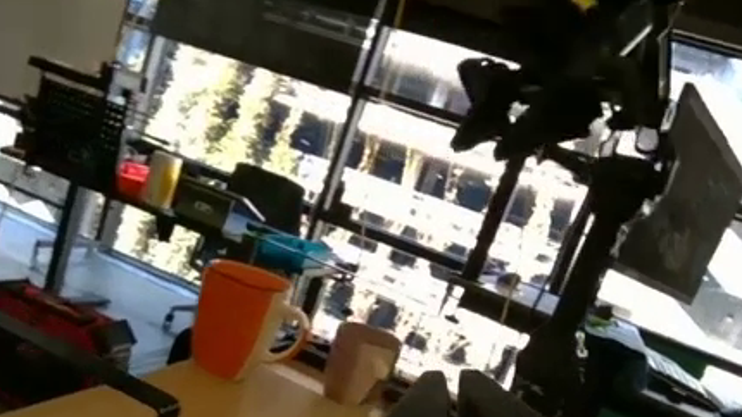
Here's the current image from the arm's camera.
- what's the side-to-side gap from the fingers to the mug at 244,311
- 15.7 centimeters left, more or less.
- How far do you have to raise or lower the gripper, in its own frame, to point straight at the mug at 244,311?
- Move the gripper 14.2 centimeters down.
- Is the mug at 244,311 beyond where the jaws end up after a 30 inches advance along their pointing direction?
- no
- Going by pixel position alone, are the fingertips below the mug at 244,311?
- Yes.
